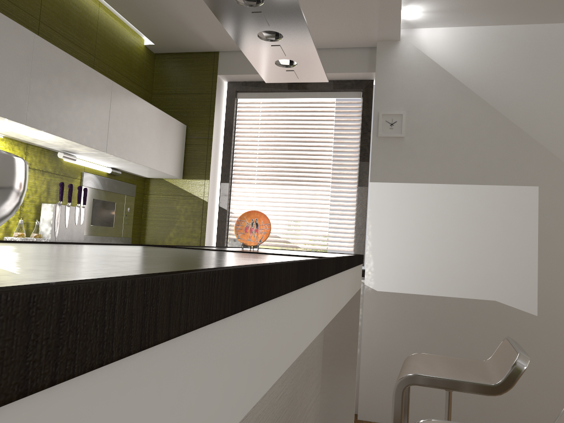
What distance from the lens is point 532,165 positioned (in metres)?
3.23

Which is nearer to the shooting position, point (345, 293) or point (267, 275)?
point (267, 275)

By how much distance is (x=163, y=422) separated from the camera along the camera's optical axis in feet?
1.32

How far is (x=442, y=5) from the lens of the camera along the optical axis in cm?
312

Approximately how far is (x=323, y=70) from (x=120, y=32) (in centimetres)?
195

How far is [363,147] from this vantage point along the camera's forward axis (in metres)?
3.76

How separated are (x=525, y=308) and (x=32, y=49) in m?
3.19

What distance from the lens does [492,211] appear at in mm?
3262

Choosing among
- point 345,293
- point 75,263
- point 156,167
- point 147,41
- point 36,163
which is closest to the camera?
point 75,263

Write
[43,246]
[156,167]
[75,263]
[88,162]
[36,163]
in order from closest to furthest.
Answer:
[75,263] < [43,246] < [36,163] < [88,162] < [156,167]

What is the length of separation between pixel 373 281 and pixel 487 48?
1.78 metres

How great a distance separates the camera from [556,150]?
3.20 meters

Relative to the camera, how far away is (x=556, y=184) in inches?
126

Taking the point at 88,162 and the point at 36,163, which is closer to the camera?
the point at 36,163

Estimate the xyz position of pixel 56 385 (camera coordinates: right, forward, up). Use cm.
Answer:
(-12, 27, -10)

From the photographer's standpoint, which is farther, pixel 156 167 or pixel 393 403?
pixel 156 167

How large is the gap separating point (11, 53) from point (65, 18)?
3.16ft

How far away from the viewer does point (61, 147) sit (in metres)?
2.78

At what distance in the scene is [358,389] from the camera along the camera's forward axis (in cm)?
347

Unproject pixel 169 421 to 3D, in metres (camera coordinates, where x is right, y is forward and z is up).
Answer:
(-0.10, 0.41, -0.18)

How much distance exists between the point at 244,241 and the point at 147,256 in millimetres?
1553

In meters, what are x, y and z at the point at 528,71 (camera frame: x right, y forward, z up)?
(1.66, 3.28, 0.94)

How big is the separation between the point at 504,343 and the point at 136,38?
327 centimetres
